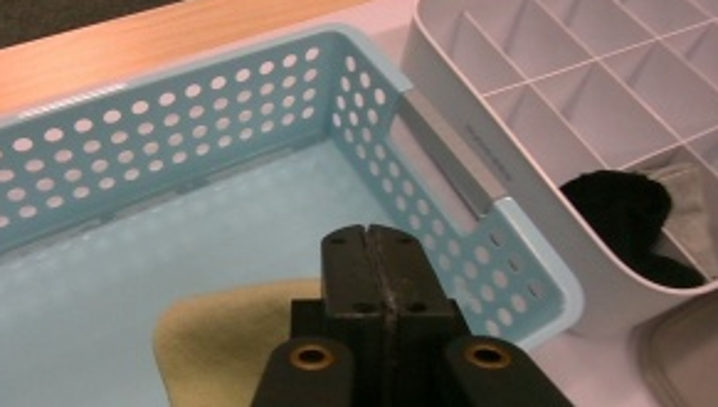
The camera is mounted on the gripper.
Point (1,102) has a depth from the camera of 14.7 inches.
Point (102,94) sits 10.4 inches from the camera.
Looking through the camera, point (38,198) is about 11.1 inches away.
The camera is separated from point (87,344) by 10.5 inches.
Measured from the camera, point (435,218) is 11.9 inches away.
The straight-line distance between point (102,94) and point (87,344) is 5.1 inches.
